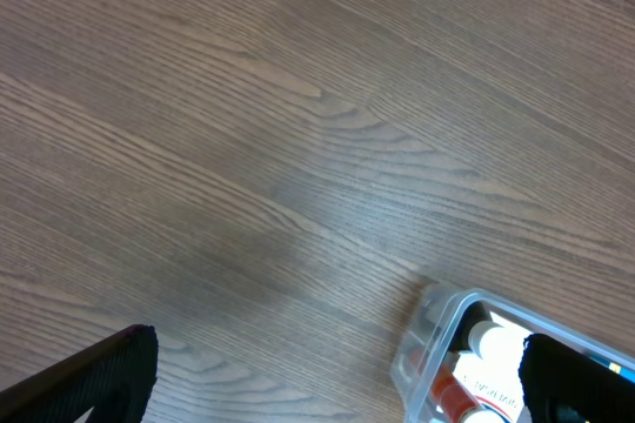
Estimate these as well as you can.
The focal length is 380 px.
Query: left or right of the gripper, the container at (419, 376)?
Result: right
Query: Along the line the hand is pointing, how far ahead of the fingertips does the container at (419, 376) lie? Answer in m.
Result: 0.147 m
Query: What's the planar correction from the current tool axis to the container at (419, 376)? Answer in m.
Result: 0.066 m right and 0.182 m down
